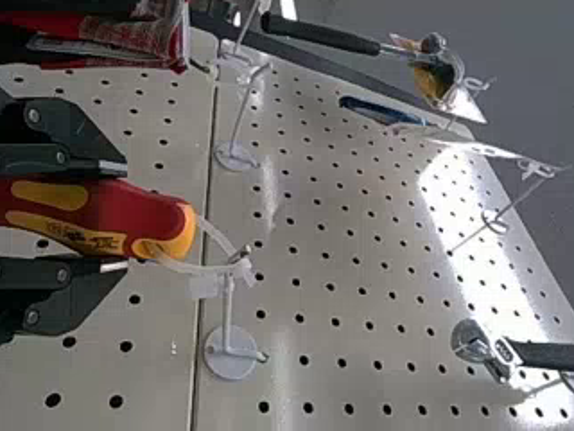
### Locate a white hook and estimate the distance from the camera (meters).
[228, 315], 0.206 m

### Report the depth value at point [530, 273]. Use meters.
0.430 m

### What's the straight distance from point [553, 320] over to point [485, 184] in meters?
0.198 m

